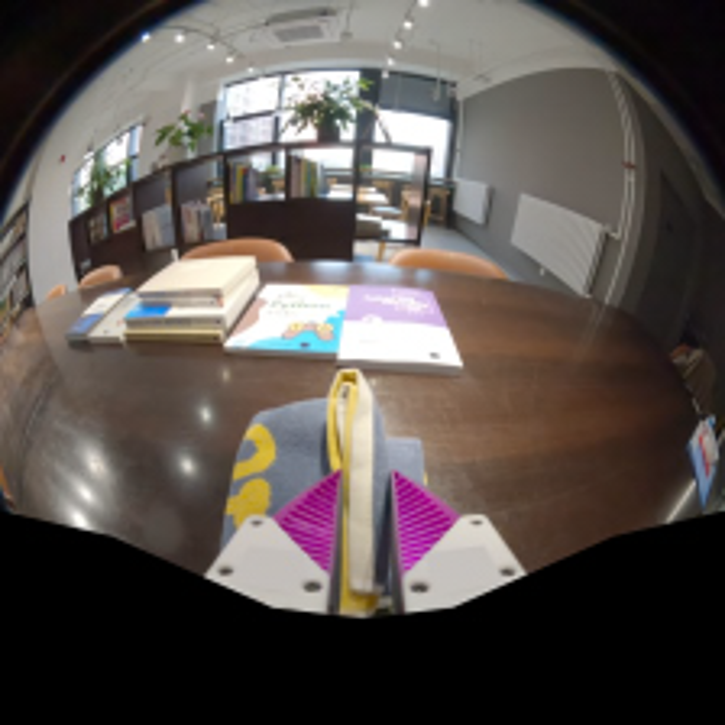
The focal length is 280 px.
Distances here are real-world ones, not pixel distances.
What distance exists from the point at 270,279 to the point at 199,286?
249 millimetres

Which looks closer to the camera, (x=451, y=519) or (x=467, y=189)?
(x=451, y=519)

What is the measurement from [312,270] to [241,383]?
43.6cm

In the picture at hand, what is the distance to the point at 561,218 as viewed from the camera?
6.278ft

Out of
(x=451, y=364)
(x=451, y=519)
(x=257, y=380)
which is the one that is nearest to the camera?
(x=451, y=519)

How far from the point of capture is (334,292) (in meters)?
0.574

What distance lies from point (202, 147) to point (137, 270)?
5.046 meters

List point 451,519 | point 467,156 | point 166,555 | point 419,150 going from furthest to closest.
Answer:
point 467,156, point 419,150, point 166,555, point 451,519

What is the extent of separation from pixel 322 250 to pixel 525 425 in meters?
1.397

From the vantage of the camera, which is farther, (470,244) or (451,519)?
(470,244)

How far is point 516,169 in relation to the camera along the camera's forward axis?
258.0 centimetres

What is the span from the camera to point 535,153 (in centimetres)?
206.8

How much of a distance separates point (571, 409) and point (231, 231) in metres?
1.704

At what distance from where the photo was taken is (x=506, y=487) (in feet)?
0.886

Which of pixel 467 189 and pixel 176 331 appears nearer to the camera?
pixel 176 331

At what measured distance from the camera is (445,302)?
24.07 inches

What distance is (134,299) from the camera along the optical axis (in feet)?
1.775

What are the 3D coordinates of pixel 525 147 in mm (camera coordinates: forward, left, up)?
(2201, -1991, 2620)

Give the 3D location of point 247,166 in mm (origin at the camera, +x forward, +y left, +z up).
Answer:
(1201, 646, 1091)

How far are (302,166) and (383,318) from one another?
4.090 ft

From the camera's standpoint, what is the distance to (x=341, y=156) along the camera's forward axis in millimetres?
4292

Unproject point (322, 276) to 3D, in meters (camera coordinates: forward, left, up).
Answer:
(0.679, 0.102, 0.211)

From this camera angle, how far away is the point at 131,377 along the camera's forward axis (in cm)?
35.6
